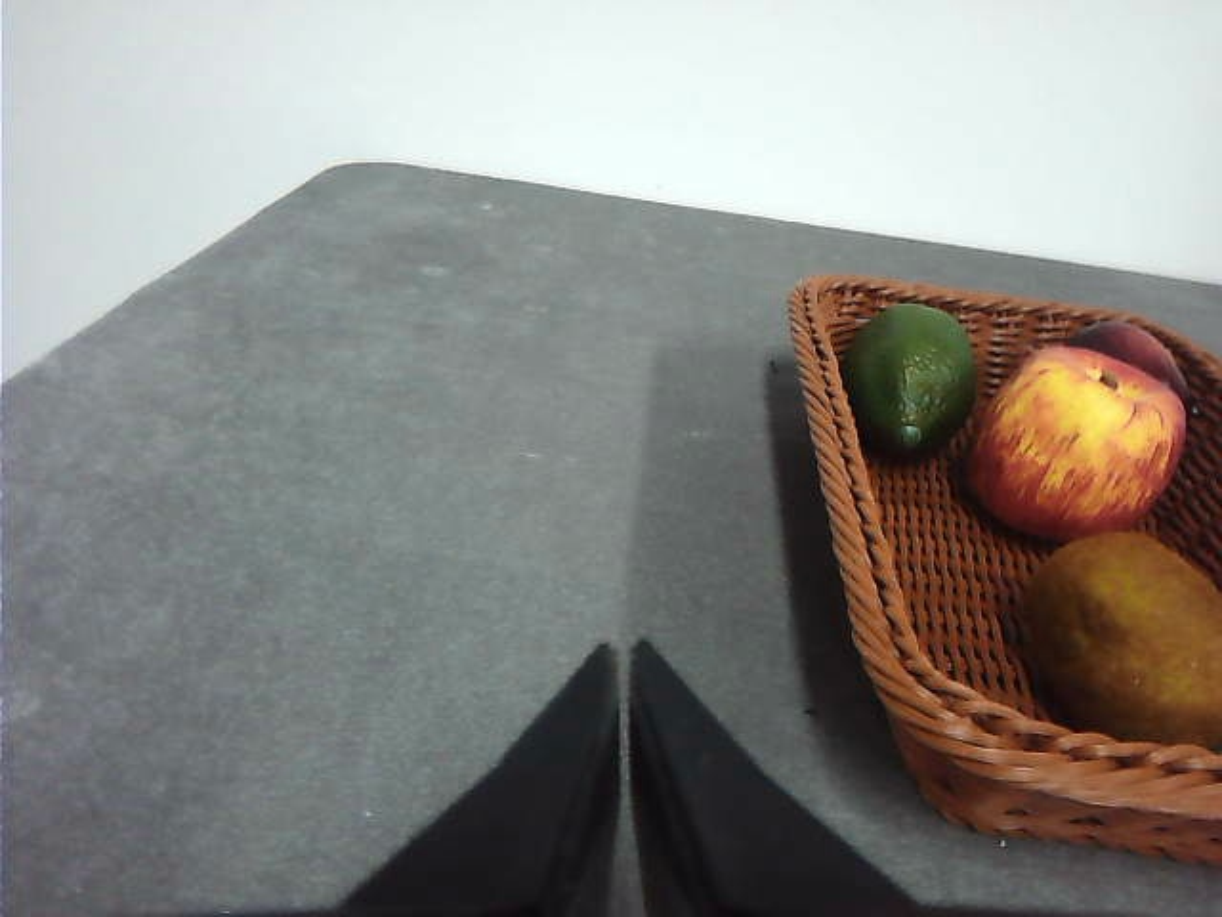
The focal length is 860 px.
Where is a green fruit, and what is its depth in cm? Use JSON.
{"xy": [909, 367], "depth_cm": 35.8}
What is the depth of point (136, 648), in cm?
25.7
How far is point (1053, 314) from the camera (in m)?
0.418
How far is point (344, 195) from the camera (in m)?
0.630
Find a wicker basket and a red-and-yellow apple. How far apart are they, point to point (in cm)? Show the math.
Wicker basket: at (936, 574), depth ≈ 32.4 cm
Red-and-yellow apple: at (1079, 440), depth ≈ 30.8 cm
Offset in the image plane ≈ 6.7 cm
Depth offset = 32.4 - 30.8 = 1.6 cm
Distance = √(offset in the image plane² + depth offset²) = √(6.7² + 1.6²) = 6.9 cm
